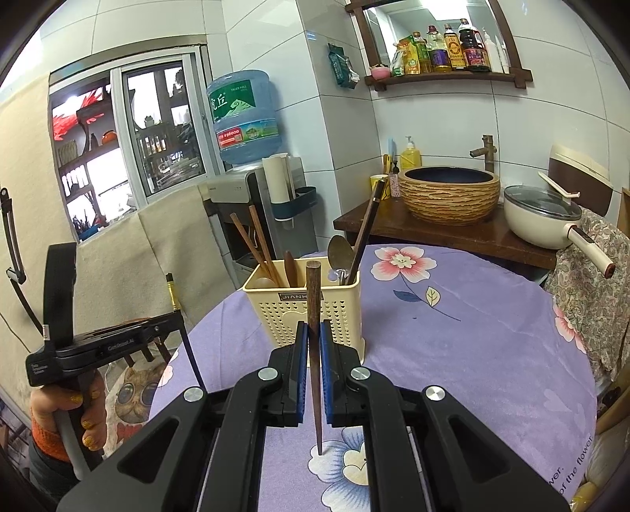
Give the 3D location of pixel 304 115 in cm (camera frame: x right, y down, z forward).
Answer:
(-3.7, -57.6, 80.6)

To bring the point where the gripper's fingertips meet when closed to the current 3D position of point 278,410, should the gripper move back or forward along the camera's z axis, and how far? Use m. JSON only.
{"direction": "back", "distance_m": 0.063}

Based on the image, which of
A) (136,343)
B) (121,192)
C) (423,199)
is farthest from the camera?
(121,192)

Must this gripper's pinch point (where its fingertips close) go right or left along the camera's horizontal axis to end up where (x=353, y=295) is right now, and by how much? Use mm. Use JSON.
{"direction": "right", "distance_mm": 42}

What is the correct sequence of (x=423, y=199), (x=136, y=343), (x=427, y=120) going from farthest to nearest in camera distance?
(x=427, y=120)
(x=423, y=199)
(x=136, y=343)

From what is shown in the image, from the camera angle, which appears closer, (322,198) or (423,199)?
(423,199)

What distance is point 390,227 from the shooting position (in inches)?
29.70

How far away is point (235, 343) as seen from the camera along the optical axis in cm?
42.1

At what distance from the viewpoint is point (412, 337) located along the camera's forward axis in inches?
14.01

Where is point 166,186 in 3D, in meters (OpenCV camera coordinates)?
(-0.665, -0.353, 0.901)

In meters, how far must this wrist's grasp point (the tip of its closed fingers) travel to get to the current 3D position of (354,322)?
0.167

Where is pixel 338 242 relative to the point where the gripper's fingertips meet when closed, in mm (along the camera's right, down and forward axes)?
(27, -65, 163)

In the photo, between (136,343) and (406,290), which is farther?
(406,290)

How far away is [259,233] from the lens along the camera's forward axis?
1.087 feet

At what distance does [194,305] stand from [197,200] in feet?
1.623

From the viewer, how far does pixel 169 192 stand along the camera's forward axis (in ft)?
2.920

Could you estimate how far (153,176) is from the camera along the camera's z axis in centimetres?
85.4

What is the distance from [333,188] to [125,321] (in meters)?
1.049

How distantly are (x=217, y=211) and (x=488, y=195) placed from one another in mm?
1064

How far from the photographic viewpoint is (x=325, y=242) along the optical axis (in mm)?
1095

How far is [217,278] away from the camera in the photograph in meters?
1.124

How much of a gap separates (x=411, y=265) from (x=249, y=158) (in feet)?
2.332

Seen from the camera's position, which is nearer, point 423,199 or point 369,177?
point 423,199

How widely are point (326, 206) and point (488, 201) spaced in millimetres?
627

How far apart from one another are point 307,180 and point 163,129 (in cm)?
74.7

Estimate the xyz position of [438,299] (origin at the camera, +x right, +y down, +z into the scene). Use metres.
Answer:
(0.234, 0.064, 0.413)

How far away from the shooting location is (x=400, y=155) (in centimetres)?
96.8
